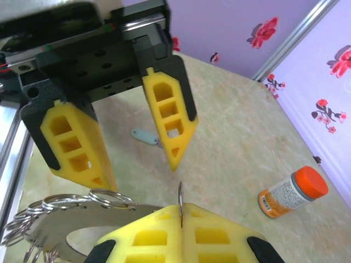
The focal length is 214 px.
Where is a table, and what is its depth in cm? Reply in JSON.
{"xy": [230, 137], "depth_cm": 49.8}
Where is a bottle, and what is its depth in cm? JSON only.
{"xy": [290, 192], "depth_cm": 35.0}
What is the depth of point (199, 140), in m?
0.438
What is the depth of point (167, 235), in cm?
6.8
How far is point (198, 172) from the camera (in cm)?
38.4
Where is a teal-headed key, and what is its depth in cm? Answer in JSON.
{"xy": [144, 136], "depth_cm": 37.5}
